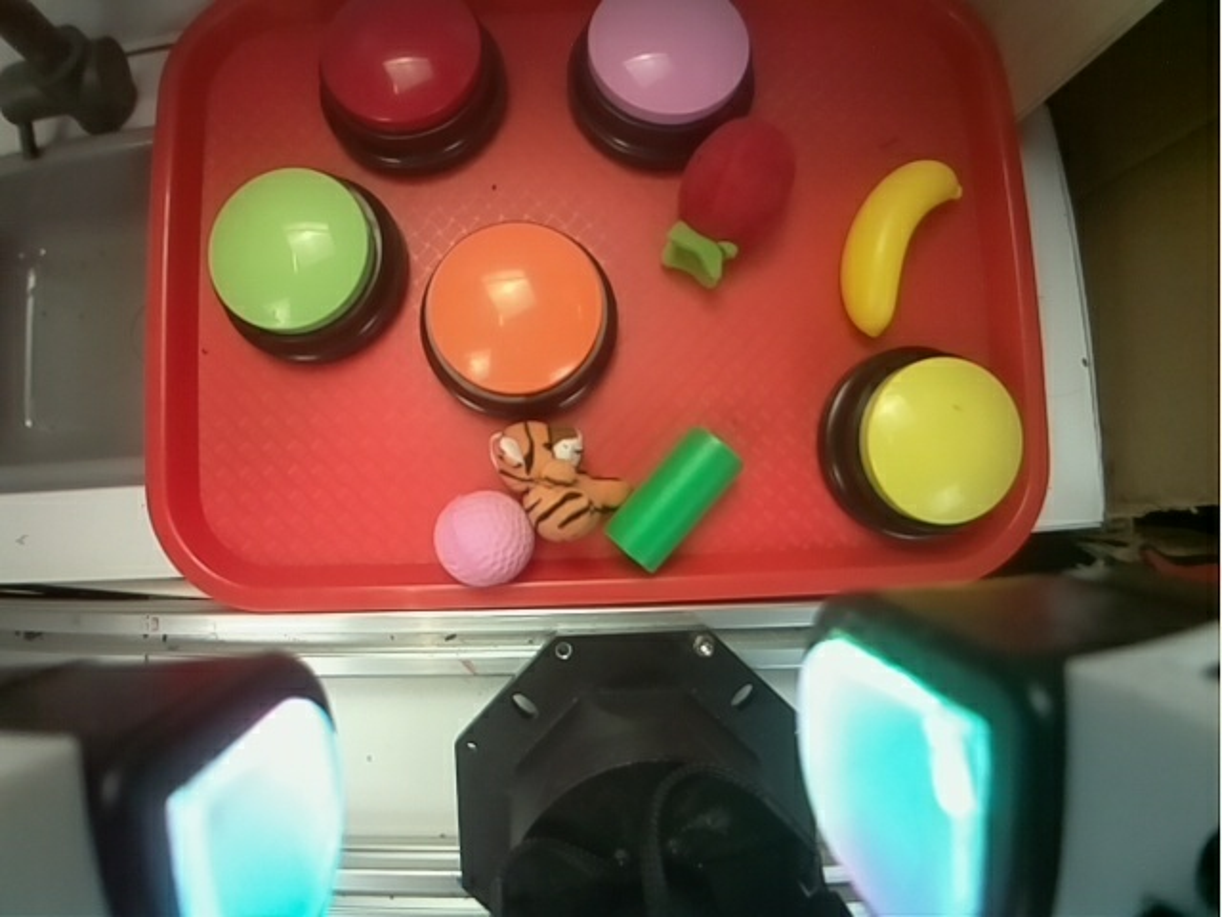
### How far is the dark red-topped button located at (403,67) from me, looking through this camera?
Roughly 10 inches from the viewpoint.

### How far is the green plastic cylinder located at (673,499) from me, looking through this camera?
Roughly 10 inches from the viewpoint.

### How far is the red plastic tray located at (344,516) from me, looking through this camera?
Roughly 11 inches from the viewpoint.

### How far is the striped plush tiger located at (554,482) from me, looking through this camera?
Roughly 10 inches from the viewpoint.

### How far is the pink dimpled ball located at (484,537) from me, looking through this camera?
Roughly 10 inches from the viewpoint.

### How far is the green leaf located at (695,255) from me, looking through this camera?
Roughly 11 inches from the viewpoint.

